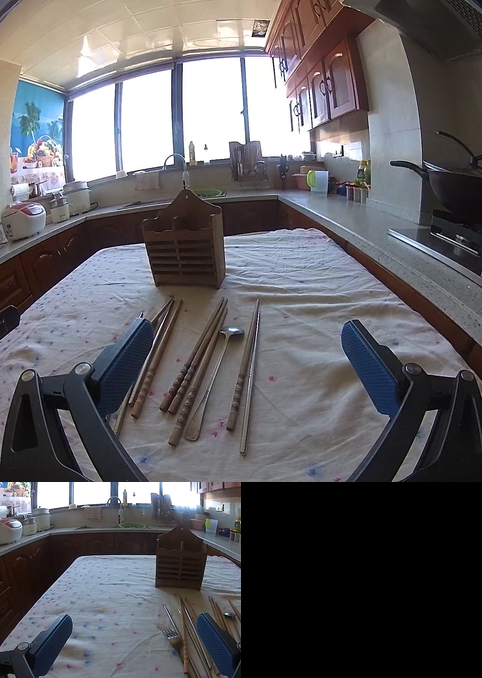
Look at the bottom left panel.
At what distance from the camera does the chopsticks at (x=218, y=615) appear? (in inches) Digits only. 11.2
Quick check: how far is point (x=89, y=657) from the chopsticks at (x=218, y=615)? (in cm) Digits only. 28.7
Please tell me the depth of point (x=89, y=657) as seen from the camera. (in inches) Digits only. 8.6
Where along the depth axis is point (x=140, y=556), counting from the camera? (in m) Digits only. 0.707
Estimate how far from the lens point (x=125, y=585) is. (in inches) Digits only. 17.5
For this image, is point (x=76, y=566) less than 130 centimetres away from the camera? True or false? True
